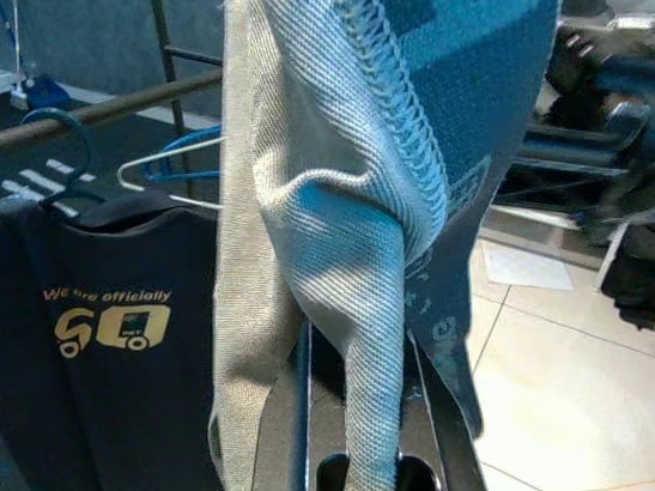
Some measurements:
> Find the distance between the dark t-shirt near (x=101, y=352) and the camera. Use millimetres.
Around 445 millimetres.
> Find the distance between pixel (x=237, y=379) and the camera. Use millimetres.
Around 112 millimetres.
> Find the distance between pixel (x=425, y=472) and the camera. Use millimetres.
Around 64 millimetres.
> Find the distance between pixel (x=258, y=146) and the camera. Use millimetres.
Around 79 millimetres.
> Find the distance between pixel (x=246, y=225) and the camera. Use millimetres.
Around 112 millimetres.
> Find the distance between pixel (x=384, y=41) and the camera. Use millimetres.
Around 63 millimetres.
